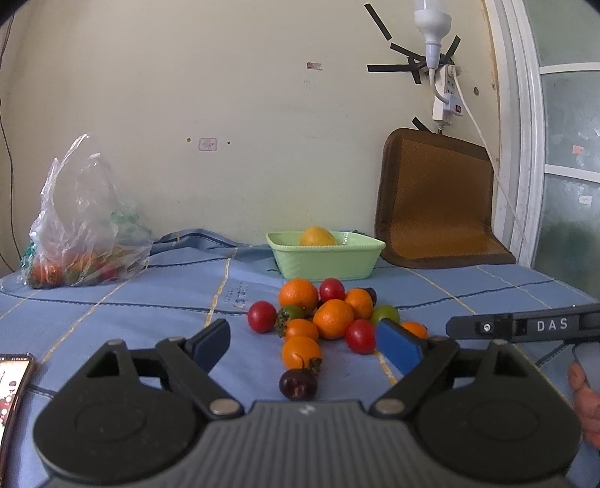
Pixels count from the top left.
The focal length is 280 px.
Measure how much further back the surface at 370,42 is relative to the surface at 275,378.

approximately 26.4cm

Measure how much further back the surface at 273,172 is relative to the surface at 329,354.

approximately 27.9cm

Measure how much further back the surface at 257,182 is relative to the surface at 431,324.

approximately 23.0cm

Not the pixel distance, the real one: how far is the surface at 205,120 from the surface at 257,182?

approximately 15.8cm

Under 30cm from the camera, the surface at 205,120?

no

